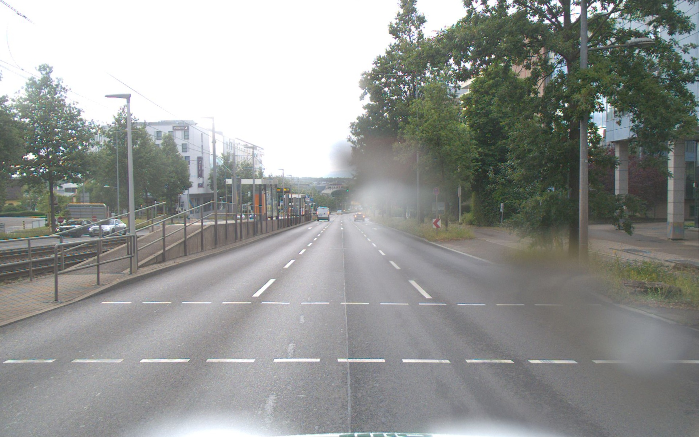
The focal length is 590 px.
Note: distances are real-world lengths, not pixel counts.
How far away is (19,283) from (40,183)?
42607 mm

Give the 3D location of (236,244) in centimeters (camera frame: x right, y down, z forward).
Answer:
(-558, 132, 2767)

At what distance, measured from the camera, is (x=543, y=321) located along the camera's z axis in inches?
345

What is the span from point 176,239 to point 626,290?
14194 mm

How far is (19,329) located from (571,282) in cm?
1051

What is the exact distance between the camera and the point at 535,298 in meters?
11.2

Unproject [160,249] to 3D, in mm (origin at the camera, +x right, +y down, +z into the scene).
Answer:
(-5877, 998, 17711)

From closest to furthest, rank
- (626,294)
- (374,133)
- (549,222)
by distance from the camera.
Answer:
(626,294)
(549,222)
(374,133)

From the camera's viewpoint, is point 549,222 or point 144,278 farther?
point 549,222

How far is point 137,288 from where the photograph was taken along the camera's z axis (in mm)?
12116

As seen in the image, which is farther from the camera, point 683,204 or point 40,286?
point 683,204

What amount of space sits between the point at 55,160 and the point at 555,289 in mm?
46996

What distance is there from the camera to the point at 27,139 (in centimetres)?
4910

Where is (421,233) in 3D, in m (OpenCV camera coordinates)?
(4.33, 1.16, 38.33)

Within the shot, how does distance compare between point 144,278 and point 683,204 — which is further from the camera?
point 683,204

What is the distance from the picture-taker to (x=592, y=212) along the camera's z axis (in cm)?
1571

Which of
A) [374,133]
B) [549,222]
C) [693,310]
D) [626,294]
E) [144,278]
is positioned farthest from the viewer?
[374,133]

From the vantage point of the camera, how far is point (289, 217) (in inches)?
2289

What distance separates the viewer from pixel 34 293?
1111cm

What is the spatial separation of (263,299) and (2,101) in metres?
39.9

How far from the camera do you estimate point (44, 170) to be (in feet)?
160

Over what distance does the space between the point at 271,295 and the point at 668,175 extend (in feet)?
32.4

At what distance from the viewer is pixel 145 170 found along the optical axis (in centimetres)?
7357
